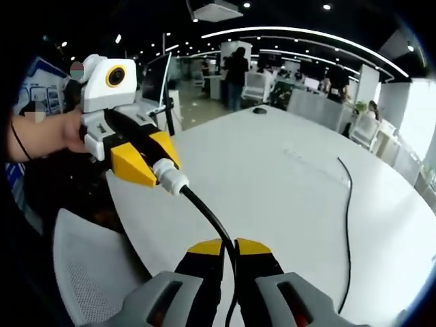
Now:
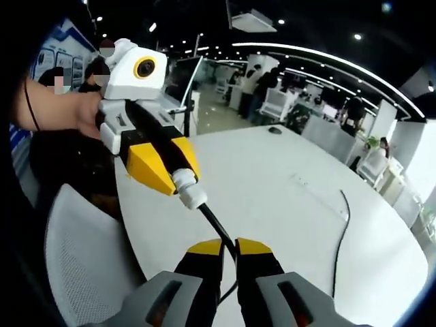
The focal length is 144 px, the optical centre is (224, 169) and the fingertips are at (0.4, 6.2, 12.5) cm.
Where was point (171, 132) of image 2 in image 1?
[148, 129]
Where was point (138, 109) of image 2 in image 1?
[116, 115]
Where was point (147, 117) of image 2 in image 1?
[125, 120]
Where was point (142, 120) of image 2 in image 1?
[121, 124]
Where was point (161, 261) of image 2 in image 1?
[166, 253]
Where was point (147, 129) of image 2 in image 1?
[126, 131]
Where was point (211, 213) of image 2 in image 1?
[197, 198]
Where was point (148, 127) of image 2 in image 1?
[126, 129]
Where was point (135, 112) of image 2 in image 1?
[114, 118]
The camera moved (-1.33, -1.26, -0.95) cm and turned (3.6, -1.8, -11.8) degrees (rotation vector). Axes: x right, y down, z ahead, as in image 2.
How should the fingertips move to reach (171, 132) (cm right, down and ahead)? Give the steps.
Match in image 1: (148, 129)
Lens distortion: too large to triangulate
Depth by eye: about 13.4 cm
Right of the camera: about -5.3 cm
Down from the camera: about -3.7 cm
From the fingertips = (right, down, depth) - fingertips = (-5.3, -3.7, 13.4) - (0.4, 6.2, 12.5) = (-5.7, -9.9, 0.9) cm
Between the fingers? no
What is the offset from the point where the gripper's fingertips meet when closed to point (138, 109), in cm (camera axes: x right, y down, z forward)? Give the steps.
Match in image 1: (116, 115)
Lens distortion: too large to triangulate
Depth by eye: about 13.2 cm
Right of the camera: about -9.8 cm
Down from the camera: about -6.8 cm
From the fingertips = (right, down, depth) - fingertips = (-9.8, -6.8, 13.2) - (0.4, 6.2, 12.5) = (-10.2, -13.0, 0.7) cm
Between the fingers? no
